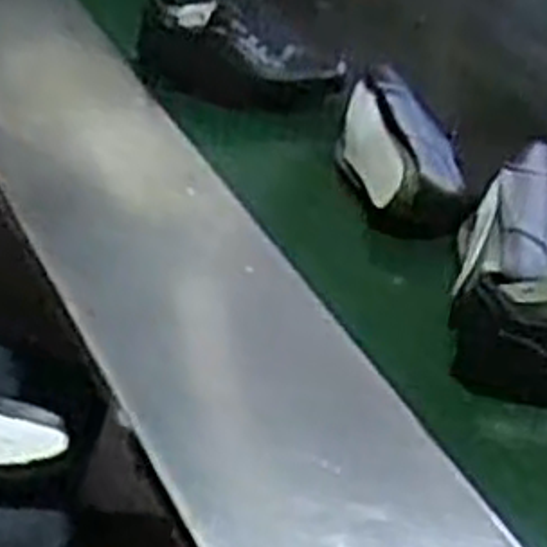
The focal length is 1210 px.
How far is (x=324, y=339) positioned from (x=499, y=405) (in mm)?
174

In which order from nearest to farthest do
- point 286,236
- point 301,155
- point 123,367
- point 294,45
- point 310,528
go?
point 310,528 → point 123,367 → point 286,236 → point 294,45 → point 301,155

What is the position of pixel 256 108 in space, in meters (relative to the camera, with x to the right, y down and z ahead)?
(-0.022, -0.220, 1.625)

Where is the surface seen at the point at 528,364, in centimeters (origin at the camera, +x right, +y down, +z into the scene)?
(23.3, 8.3, 109.0)

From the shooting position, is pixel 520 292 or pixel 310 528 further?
pixel 520 292

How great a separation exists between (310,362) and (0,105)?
871 mm

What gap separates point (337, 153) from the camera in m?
1.460

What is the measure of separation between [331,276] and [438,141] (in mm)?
195

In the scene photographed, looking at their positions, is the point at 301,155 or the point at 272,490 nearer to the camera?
the point at 272,490

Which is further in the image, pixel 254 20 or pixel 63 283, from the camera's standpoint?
pixel 254 20

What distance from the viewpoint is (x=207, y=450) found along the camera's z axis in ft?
3.230

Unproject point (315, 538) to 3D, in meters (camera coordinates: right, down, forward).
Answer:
(0.033, 0.204, 0.923)

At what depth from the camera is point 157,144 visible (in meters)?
1.481

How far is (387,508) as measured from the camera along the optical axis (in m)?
0.942

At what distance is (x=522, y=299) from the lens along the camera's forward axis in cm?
109.1

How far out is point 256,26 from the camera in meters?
1.534

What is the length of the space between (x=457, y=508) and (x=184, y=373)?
27.4cm

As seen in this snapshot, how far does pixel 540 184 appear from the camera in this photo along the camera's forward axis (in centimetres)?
124.9

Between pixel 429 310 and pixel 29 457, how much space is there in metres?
0.491

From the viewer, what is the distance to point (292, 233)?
4.519 feet

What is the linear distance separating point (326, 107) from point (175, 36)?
0.213m

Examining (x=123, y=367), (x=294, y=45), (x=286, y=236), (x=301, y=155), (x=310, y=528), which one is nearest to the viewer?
(x=310, y=528)

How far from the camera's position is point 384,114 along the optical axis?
135.9cm
